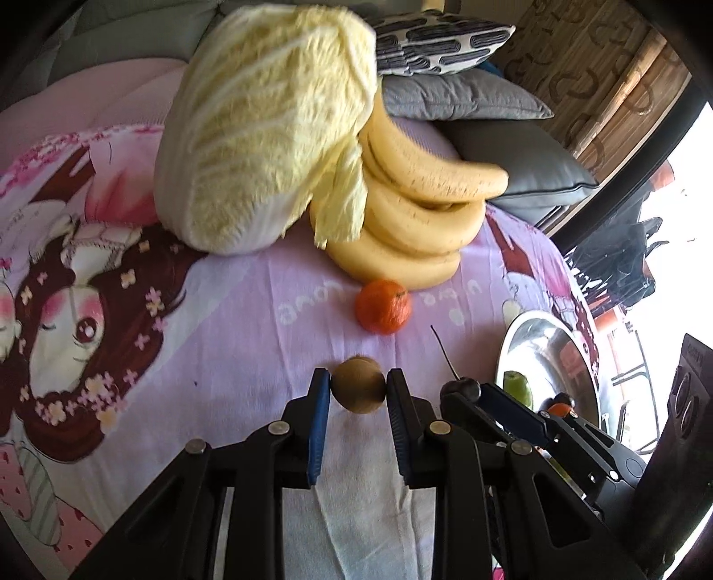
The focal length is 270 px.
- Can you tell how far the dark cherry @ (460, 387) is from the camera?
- About 0.150m.
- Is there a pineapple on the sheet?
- No, there isn't.
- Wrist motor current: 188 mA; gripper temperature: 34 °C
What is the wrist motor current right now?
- The wrist motor current is 188 mA.
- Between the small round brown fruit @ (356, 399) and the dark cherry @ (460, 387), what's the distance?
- About 0.071m.
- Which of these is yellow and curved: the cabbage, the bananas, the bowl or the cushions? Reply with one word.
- Bananas
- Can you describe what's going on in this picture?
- A black gripper is reaching over a purple sheet printed with cartoon girls, with a small round brown object between its jaws. Other produce is laid out around it, including a big pale cabbage, a bunch of bananas and an orange citrus fruit, with a shiny metal bowl to the right. Cushions are piled up at the back.
